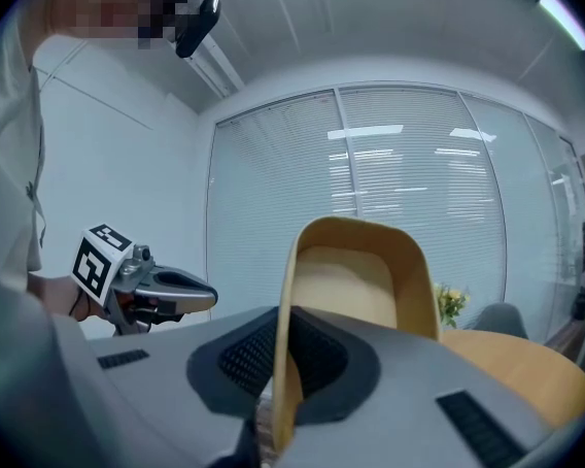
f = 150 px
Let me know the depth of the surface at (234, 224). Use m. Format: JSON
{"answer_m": 1.017}
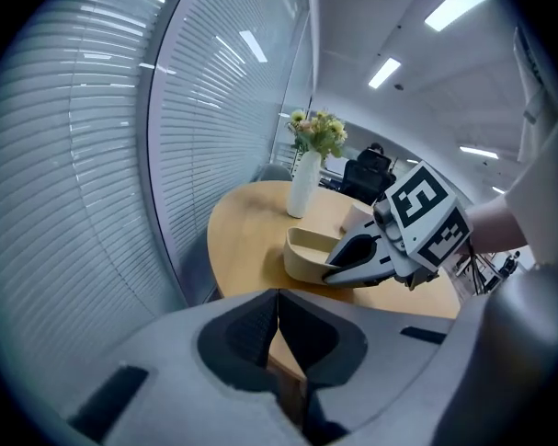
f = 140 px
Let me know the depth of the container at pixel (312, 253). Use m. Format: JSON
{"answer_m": 0.288}
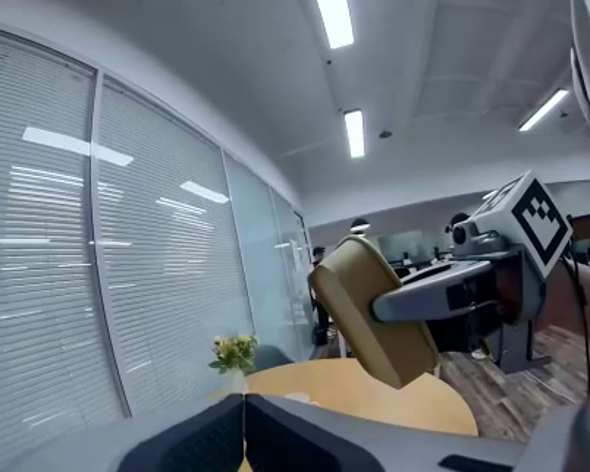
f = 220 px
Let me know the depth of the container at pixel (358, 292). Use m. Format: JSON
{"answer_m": 0.196}
